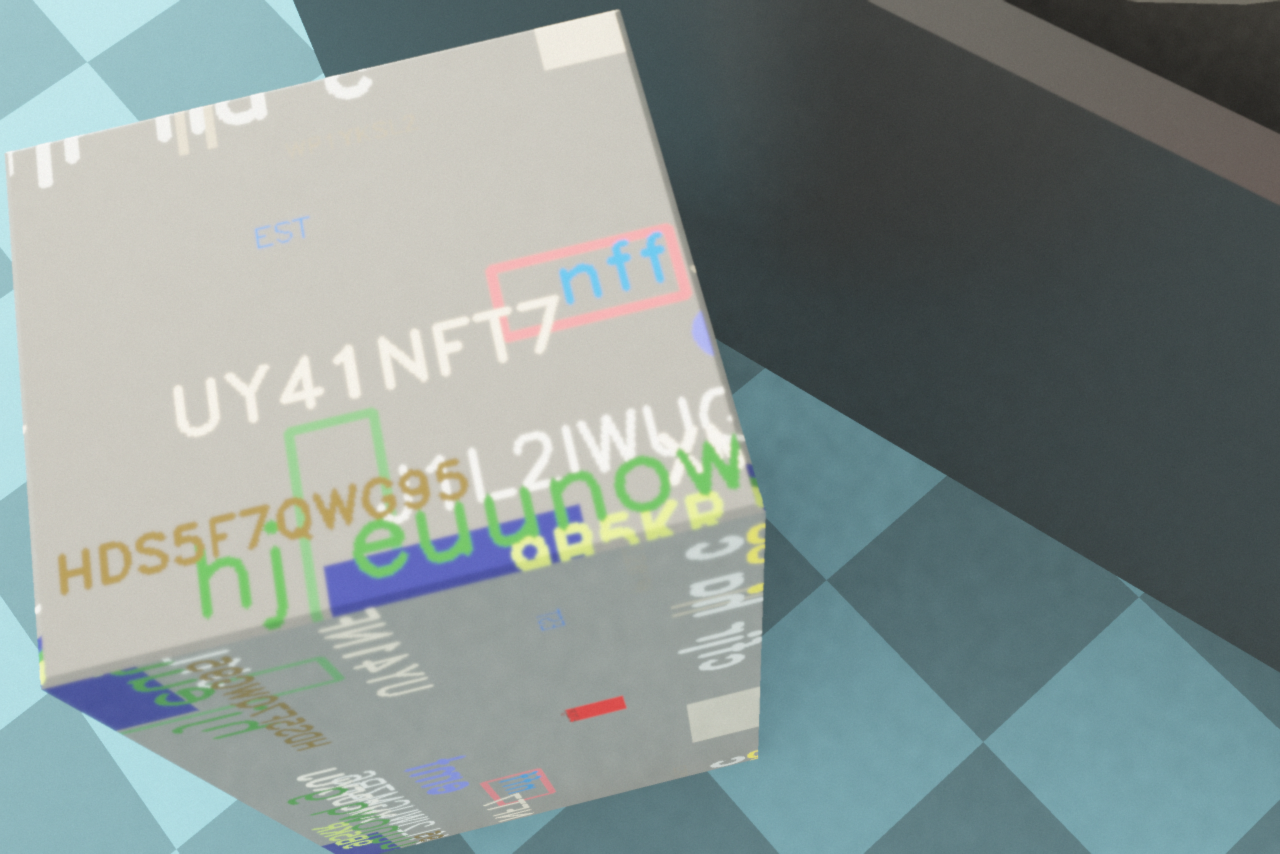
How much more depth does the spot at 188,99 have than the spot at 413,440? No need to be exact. The camera's distance to the spot at 188,99 is greater than its distance to the spot at 413,440 by 179 millimeters.
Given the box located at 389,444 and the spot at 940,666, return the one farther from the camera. Comparing the spot at 940,666 and the box located at 389,444, the more distant object is the spot at 940,666.
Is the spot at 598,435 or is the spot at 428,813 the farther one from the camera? Of the spot at 598,435 and the spot at 428,813, the one farther from the camera is the spot at 428,813.
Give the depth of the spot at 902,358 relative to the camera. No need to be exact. From where the picture was taken, the spot at 902,358 is about 259 millimeters away.
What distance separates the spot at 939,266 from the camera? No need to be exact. The camera sees the spot at 939,266 at a depth of 227 millimeters.
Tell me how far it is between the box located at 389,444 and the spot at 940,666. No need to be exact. The direct distance between the box located at 389,444 and the spot at 940,666 works out to 147 millimeters.
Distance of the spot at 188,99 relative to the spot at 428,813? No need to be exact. The real-world distance between the spot at 428,813 and the spot at 188,99 is approximately 178 millimeters.
